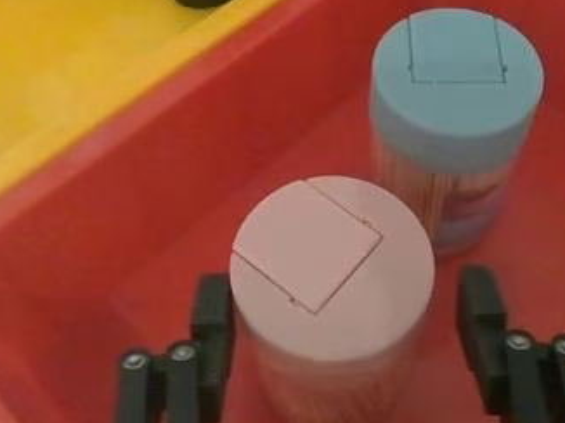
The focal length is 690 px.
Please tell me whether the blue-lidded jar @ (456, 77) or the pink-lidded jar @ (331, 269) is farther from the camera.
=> the blue-lidded jar
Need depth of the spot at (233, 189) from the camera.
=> roughly 26.9 cm
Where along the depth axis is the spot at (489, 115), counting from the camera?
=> roughly 18.6 cm
